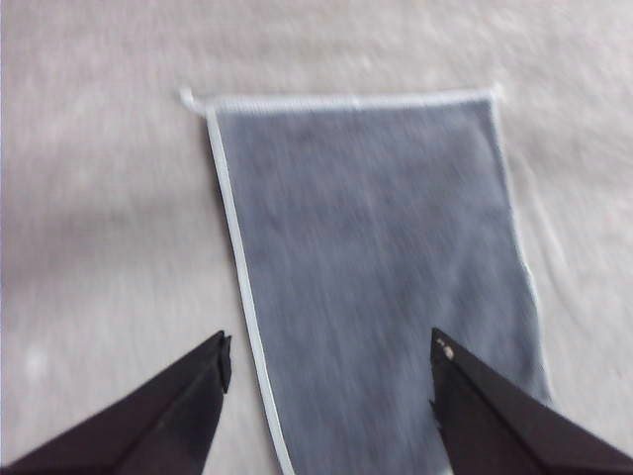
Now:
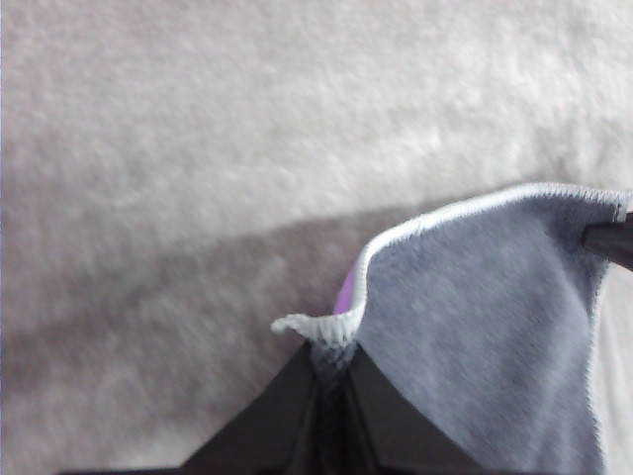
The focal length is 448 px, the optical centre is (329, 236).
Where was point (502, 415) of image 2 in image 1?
[423, 231]
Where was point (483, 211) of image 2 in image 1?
[404, 106]
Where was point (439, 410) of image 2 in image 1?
[372, 214]
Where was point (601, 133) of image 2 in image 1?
[519, 72]
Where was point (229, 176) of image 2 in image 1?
[236, 64]
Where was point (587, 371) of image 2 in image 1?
[509, 229]
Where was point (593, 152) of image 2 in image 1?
[511, 85]
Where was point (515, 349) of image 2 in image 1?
[434, 194]
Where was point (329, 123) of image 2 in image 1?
[292, 44]
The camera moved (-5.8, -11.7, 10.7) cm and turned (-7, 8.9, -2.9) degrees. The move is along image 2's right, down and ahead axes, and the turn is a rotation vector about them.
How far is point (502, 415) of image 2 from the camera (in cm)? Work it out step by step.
In image 1: (423, 231)
Lens distortion: small
Corrected for the turn = (423, 231) rotated by (7, -8.9, 2.9) degrees = (354, 179)
Disparity in y = 179 − 415 = -236 px
Pixels from centre = 179 − 236 = -57 px
Depth = (focal length × move down − pixels from centre × move ahead) / disparity = (448 × (-11.7) − (-57) × 10.7) / (-236) = (-5241.6 − (-609.9)) / (-236) = -4631.7 / (-236) = 19.6 cm
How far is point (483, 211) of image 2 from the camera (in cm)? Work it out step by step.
In image 1: (404, 106)
Lens distortion: small
Corrected for the turn = (404, 106) rotated by (7, -8.9, 2.9) degrees = (343, 49)
Disparity in y = 49 − 211 = -162 px
Pixels from centre = 49 − 236 = -187 px
Depth = (focal length × move down − pixels from centre × move ahead) / disparity = (448 × (-11.7) − (-187) × 10.7) / (-162) = (-5241.6 − (-2000.9)) / (-162) = -3240.7 / (-162) = 20.0 cm
